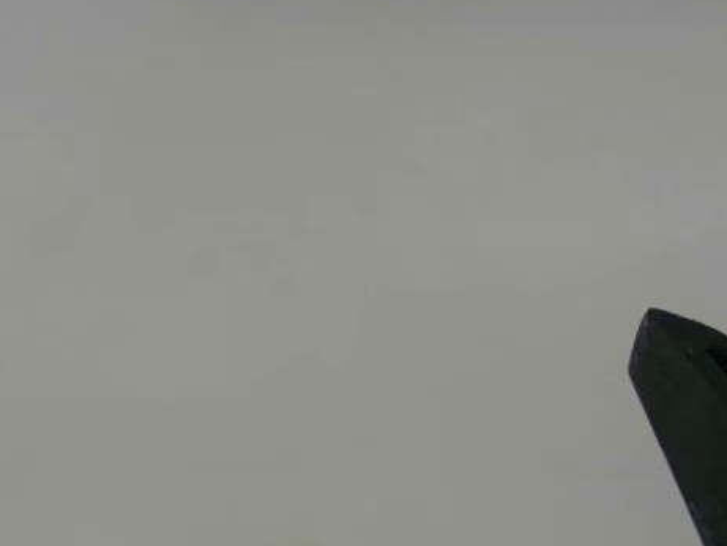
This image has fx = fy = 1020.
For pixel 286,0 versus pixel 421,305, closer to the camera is pixel 421,305.
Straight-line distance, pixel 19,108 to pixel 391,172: 0.127m.
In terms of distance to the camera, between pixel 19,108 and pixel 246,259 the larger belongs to pixel 19,108.
